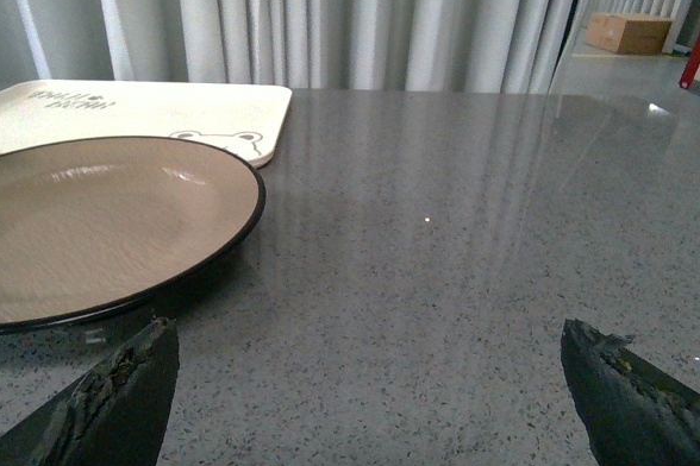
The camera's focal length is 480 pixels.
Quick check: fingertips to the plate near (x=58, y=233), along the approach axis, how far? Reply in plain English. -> The axial distance from the jaws to the plate near (x=58, y=233) is 19.6 cm.
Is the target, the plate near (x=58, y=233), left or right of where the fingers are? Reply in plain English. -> Compared with the jaws, the plate near (x=58, y=233) is off to the left.
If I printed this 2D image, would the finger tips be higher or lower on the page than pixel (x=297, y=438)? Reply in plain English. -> In the 2D image, the finger tips appear higher than pixel (x=297, y=438).
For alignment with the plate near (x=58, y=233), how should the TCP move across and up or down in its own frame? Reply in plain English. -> In gripper coordinates, pointing the fingers straight at the plate near (x=58, y=233) calls for a shift of 18.4 cm to the left and 9.3 cm down.
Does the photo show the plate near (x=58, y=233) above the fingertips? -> Yes.
